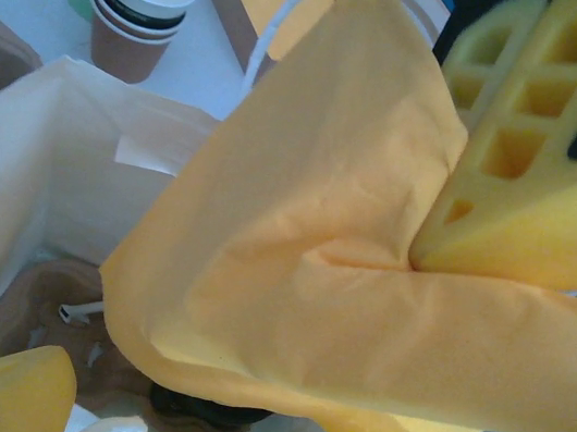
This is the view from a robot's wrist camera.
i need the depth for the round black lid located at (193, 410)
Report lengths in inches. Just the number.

11.3

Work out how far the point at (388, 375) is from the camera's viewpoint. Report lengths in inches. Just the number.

2.8

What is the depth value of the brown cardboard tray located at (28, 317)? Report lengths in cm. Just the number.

31.3

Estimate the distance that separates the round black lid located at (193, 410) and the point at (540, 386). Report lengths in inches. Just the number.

10.5

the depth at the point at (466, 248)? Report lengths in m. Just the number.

0.082

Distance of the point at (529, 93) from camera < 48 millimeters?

no

